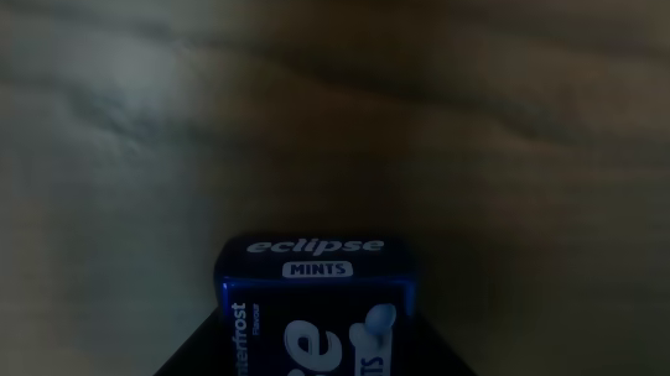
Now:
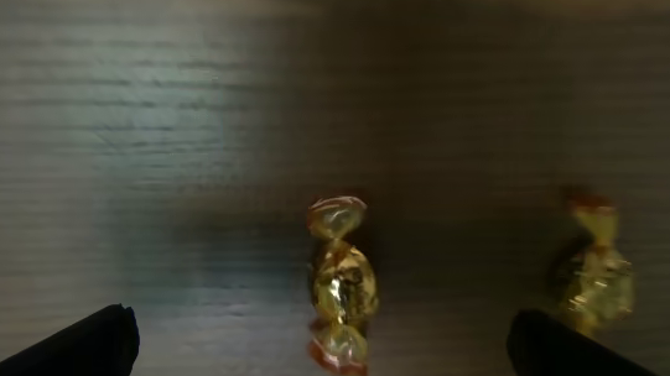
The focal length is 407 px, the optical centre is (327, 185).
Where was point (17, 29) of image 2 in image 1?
[648, 175]
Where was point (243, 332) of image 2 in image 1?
out of view
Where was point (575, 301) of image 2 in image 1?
out of view
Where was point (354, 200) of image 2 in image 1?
out of view
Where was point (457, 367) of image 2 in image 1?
out of view
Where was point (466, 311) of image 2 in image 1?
out of view
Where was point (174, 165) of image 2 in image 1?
out of view
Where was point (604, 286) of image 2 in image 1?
out of view
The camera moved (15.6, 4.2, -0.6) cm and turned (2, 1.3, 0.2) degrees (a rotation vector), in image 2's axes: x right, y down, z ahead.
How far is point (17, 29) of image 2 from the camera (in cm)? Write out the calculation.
Same point in image 1: (648, 175)
Lens distortion: small
With the camera's turn undone = (648, 175) rotated by (-2, -1.3, -0.2) degrees = (633, 188)
Shift in x = 633 - 17 = 616 px
Pixels from centre = 633 - 327 = 306 px
Depth = (focal length × move right - pixels from centre × move ahead) / shift = (407 × 15.6 - 306 × (-0.6)) / 616 = (6349.2 - (-183.6)) / 616 = 6532.8 / 616 = 10.6 cm
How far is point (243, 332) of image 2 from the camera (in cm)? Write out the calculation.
Same point in image 1: out of view, so can't triangulate
Depth by eye ≈ 13.0 cm
